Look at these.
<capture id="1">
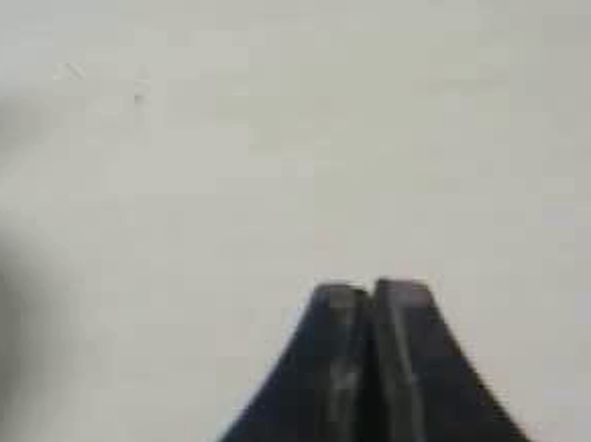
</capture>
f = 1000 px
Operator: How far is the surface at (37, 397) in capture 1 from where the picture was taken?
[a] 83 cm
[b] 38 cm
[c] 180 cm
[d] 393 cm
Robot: [b] 38 cm
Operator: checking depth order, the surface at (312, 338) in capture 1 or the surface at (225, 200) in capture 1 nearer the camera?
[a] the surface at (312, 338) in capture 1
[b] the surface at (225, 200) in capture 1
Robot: [a] the surface at (312, 338) in capture 1
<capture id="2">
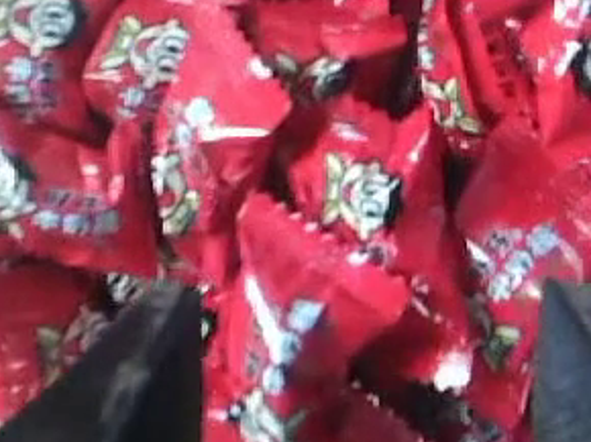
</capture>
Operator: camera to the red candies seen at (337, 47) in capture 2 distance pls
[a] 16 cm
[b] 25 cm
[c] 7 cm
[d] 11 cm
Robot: [a] 16 cm
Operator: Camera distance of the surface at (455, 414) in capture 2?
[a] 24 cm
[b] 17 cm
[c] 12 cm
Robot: [b] 17 cm
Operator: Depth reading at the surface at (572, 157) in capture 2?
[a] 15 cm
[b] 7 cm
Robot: [a] 15 cm
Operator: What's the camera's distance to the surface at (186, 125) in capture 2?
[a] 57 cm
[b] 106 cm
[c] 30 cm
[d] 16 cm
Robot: [d] 16 cm
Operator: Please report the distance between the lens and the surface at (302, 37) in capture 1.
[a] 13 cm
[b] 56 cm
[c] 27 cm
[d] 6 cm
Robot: [b] 56 cm
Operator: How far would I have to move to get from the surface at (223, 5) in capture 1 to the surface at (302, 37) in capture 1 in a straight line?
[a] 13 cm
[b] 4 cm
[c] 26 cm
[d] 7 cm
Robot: [d] 7 cm
